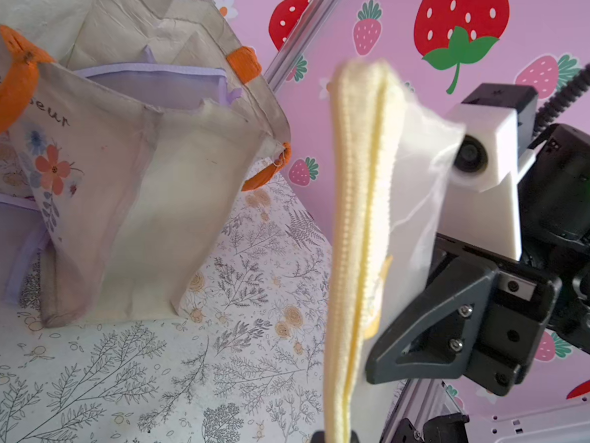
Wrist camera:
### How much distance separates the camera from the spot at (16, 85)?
26.2 cm

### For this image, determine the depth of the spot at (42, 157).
33.8 cm

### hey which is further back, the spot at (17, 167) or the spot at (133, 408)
the spot at (17, 167)

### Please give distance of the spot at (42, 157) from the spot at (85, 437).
24.1 cm

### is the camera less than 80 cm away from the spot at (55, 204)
yes

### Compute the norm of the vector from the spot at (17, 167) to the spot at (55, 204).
16.5 cm

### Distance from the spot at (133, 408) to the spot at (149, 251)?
15.3 cm

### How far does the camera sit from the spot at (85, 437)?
32.3 cm

